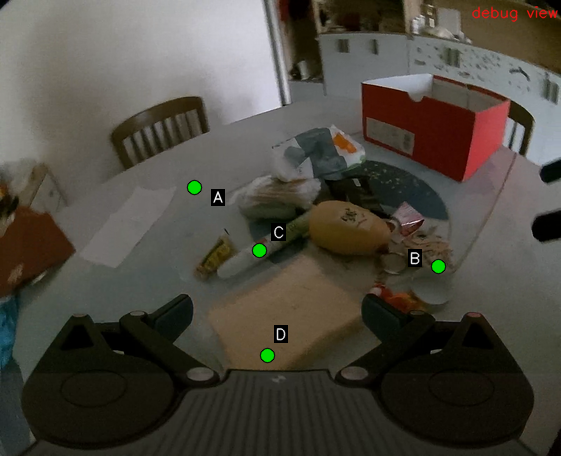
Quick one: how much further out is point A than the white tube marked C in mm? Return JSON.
{"estimate_mm": 146}

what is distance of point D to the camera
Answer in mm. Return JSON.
{"estimate_mm": 163}

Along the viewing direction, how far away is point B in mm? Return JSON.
{"estimate_mm": 187}

